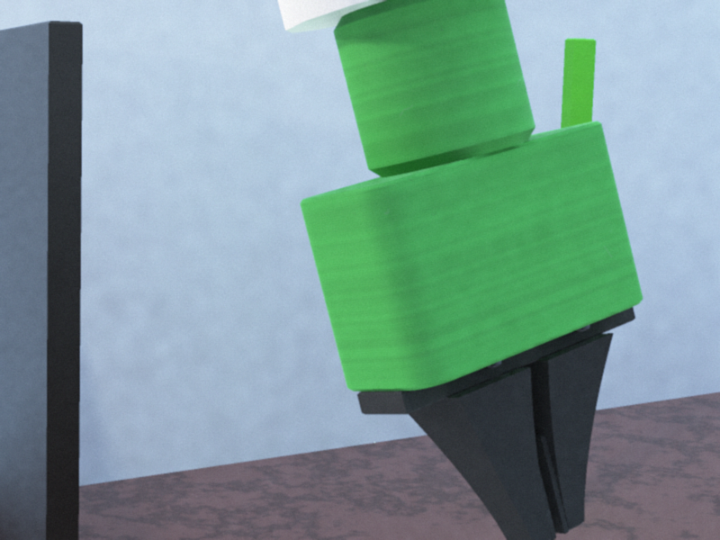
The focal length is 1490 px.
**Question:** Guess how far pixel (496, 262) is from the lens. In centimetres, please. Just the number.
**Answer:** 38.4

**Question:** Of pixel (129, 258) and pixel (550, 348), which is a longer way from the camera?
**Answer:** pixel (129, 258)

**Question:** Is pixel (329, 259) farther from the camera than pixel (98, 322), or is it the other way around?
**Answer:** pixel (98, 322)

**Question:** Could you estimate how far pixel (473, 314) is from the camera? In centimetres, please. Just the number.
**Answer:** 37.8

**Question:** need distance pixel (98, 322) to pixel (373, 98)
In centimetres, please. Just the number.
**Answer:** 314.3

